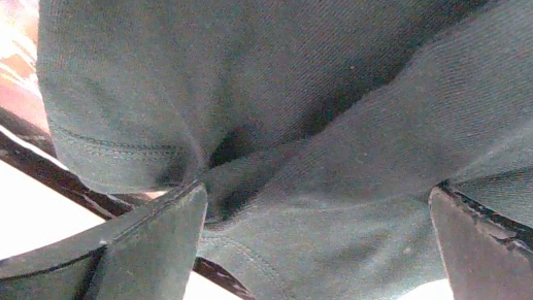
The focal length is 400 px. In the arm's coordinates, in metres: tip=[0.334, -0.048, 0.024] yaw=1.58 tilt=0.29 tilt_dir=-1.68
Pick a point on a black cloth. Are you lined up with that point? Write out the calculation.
Black cloth: pixel (325, 55)
Spot straight below the gripper: (318, 194)
Offset right in the image ≈ -0.003 m
Offset up in the image ≈ 0.051 m
Image right, in the arm's axes = (cos(yaw), sin(yaw)) = (cos(1.58), sin(1.58)) = (-0.009, 1.000)
Image up, in the arm's axes = (-sin(yaw), cos(yaw)) = (-1.000, -0.009)
Move = offset right × image right + offset up × image up = -0.003 × (-0.009, 1.000) + 0.051 × (-1.000, -0.009) = (-0.051, -0.003) m
New position = tip + move = (0.334, -0.048) + (-0.051, -0.003) = (0.283, -0.051) m
Distance to move = √((-0.051)² + (-0.003)²) = 0.051 m
Lined up (within 0.02 m)? 0.051 ≥ 0.02, so no
